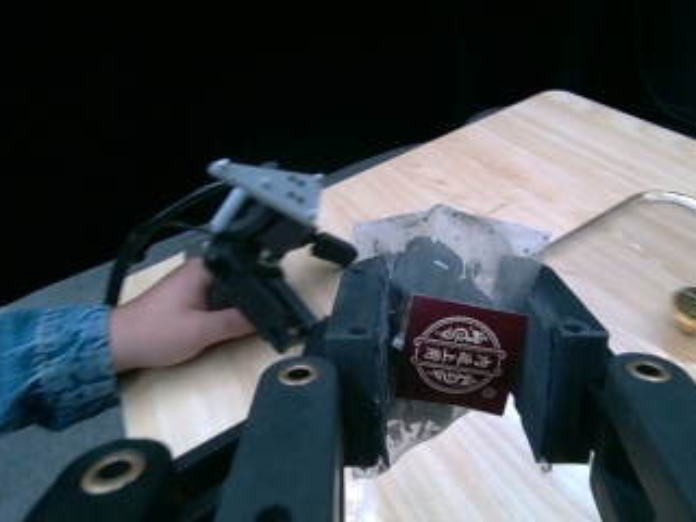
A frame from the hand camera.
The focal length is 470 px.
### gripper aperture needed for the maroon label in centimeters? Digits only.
2.1

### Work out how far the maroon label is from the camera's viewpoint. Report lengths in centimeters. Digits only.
8.7

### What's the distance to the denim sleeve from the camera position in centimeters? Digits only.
31.5

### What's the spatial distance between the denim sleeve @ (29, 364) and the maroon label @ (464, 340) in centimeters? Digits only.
35.2

